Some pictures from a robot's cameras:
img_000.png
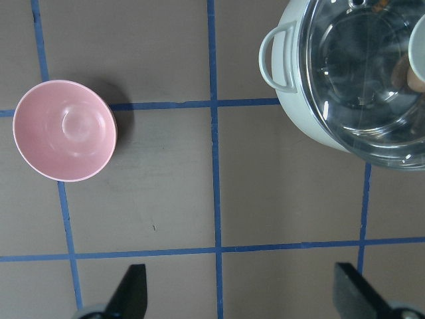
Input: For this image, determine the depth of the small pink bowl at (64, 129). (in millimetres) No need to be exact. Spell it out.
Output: four hundred forty-eight millimetres
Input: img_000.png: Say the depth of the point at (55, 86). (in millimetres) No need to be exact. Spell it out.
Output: three hundred ninety-seven millimetres
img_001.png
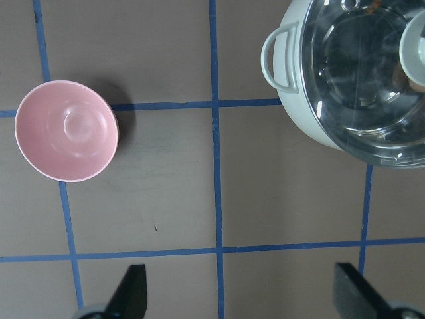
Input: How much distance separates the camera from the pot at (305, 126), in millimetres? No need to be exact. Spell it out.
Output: three hundred eighty-six millimetres
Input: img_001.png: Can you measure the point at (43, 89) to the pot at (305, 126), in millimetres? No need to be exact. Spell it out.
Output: three hundred thirty-nine millimetres
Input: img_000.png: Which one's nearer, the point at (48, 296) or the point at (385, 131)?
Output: the point at (385, 131)
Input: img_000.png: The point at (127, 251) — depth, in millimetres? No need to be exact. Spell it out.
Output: five hundred three millimetres
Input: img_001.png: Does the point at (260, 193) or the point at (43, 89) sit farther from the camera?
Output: the point at (260, 193)
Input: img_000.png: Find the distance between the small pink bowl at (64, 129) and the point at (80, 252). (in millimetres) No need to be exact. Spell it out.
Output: two hundred two millimetres
